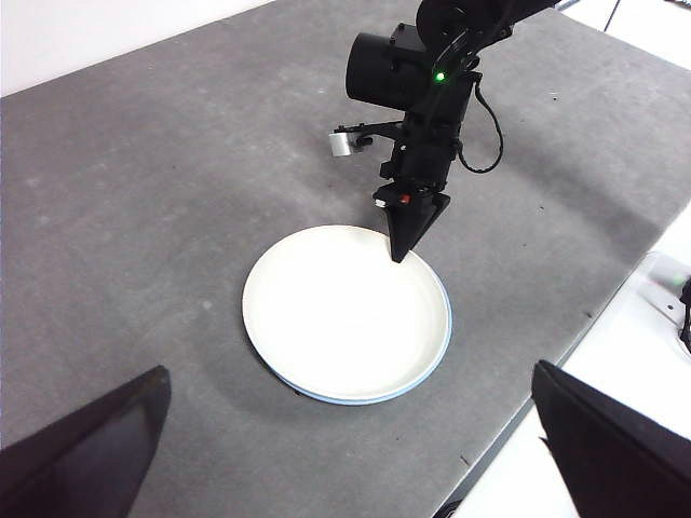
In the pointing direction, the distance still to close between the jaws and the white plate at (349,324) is 32.8 centimetres.
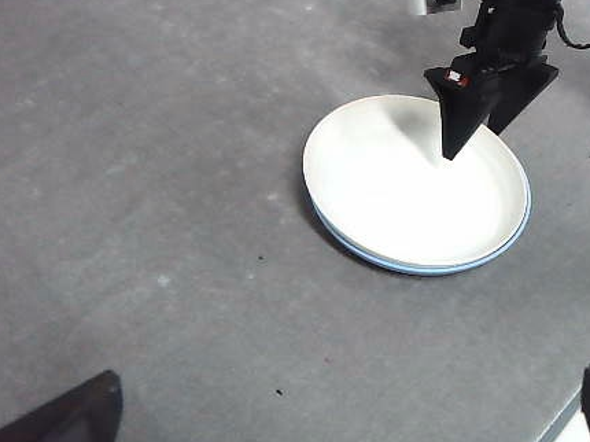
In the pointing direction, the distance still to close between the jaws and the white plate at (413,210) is 42.1 centimetres.
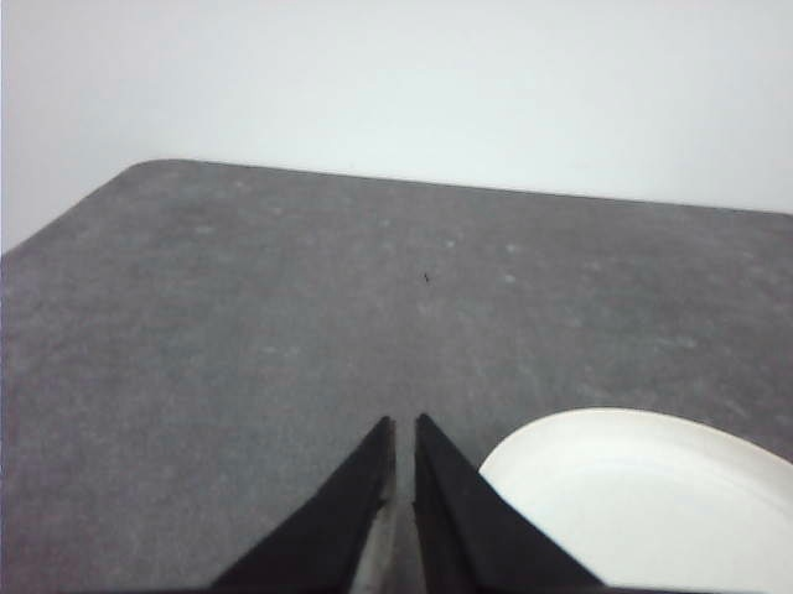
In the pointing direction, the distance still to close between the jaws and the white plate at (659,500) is 13.5 centimetres.
